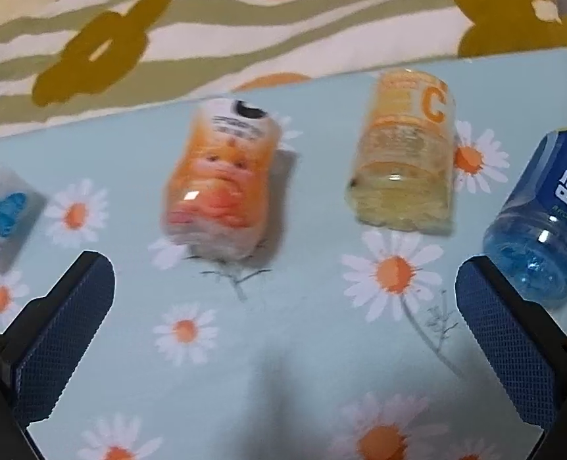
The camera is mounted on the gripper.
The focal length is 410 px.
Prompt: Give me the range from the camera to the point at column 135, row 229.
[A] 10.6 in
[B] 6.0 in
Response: A

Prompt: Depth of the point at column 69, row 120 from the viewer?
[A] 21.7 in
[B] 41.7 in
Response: A

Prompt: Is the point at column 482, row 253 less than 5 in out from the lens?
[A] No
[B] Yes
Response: A

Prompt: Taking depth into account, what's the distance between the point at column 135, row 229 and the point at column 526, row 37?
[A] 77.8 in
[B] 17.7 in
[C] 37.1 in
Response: B

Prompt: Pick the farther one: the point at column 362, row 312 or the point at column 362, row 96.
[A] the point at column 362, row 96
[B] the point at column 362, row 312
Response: A

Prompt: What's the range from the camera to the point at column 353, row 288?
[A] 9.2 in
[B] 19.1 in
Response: A

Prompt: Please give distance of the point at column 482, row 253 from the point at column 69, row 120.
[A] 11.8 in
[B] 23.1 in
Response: B

